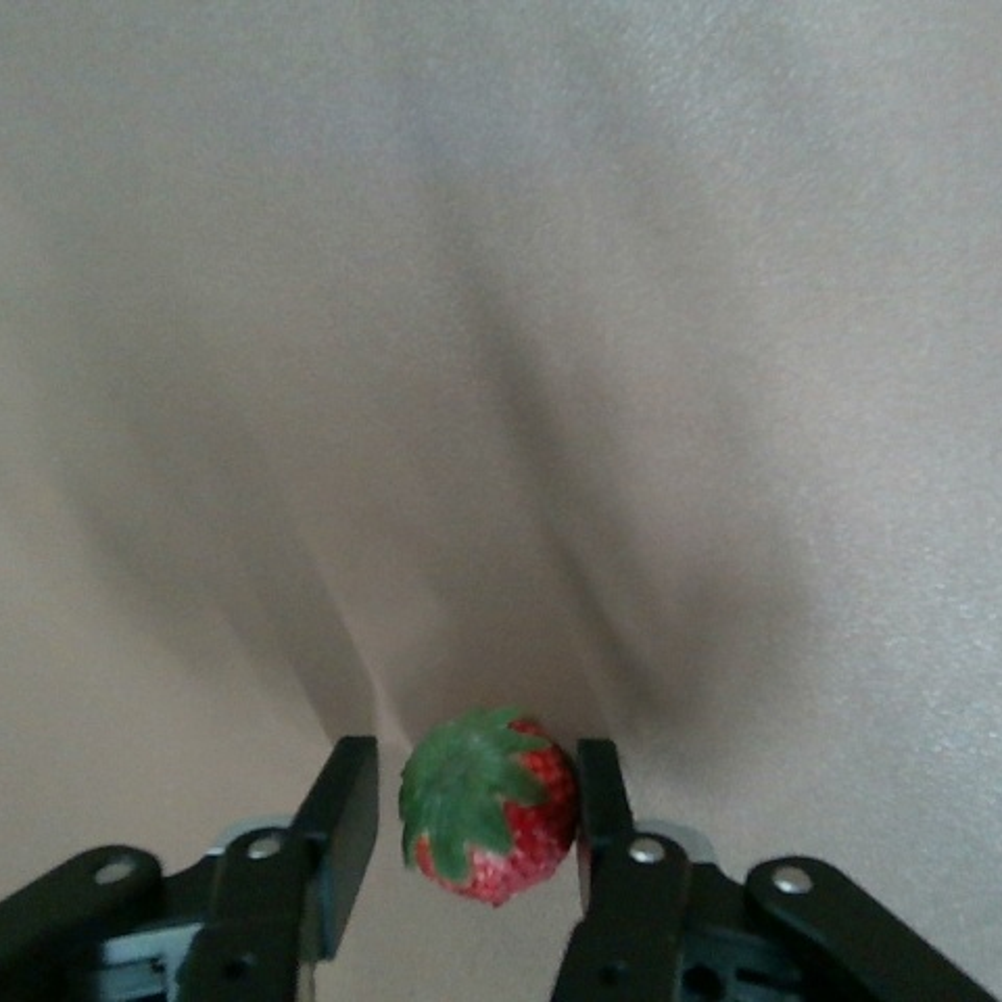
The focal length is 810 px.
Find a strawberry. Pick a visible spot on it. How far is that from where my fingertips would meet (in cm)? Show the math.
Where the fingertips would meet: at (473, 815), depth: about 16.4 cm
Strawberry: at (487, 804), depth: about 13.6 cm
Forward = object depth - fingertip depth = 13.6 - 16.4 = -2.8 cm
Right of the fingertips: about 0.4 cm
Down from the fingertips: about -1.3 cm
Distance = sqrt(forward^2 + right^2 + down^2) = sqrt((-2.8)^2 + 0.4^2 + (-1.3)^2) = 3.1 cm
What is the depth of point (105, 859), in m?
0.109
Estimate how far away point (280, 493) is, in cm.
15.5
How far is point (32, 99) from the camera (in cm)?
15.0
